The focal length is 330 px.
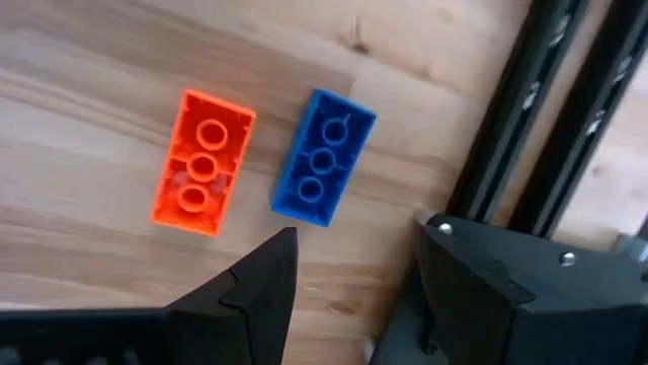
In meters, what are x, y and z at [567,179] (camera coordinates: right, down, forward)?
(0.159, -0.002, 0.219)

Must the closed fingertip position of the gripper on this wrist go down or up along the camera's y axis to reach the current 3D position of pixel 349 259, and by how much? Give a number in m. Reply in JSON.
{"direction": "down", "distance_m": 0.032}

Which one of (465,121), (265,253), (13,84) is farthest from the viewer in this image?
(465,121)

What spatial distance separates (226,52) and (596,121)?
9.02 inches

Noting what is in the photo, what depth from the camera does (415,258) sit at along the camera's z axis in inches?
9.10

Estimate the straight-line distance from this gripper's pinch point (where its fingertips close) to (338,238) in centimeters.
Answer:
10.4

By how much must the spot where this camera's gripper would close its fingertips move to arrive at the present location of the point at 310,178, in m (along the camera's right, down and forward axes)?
(-0.021, -0.021, 0.060)

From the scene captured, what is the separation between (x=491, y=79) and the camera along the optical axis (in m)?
0.203

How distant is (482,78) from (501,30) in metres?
0.029

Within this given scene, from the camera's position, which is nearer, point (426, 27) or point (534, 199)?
point (426, 27)

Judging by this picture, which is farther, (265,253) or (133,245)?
(133,245)

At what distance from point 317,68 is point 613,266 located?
25.7 centimetres

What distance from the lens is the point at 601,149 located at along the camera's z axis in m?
0.240

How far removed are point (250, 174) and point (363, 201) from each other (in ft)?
0.235

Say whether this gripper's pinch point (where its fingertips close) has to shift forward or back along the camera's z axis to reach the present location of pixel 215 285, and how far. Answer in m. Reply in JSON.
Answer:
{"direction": "back", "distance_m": 0.041}

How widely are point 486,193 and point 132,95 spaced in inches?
8.05

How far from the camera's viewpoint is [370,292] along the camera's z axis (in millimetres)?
231

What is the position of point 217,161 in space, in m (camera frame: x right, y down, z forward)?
(-0.053, -0.010, 0.154)

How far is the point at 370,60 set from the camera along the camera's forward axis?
0.182 meters

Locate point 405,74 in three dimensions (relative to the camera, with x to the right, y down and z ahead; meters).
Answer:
(0.043, -0.063, 0.189)

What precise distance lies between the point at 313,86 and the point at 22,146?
0.143 m

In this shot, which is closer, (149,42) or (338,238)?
(149,42)

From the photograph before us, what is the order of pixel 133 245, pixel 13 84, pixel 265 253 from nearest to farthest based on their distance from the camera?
pixel 265 253, pixel 13 84, pixel 133 245

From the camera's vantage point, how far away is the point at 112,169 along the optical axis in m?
0.166

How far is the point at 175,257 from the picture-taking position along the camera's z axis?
0.188m

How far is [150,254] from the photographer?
0.184m

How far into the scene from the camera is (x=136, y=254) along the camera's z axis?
0.182 meters
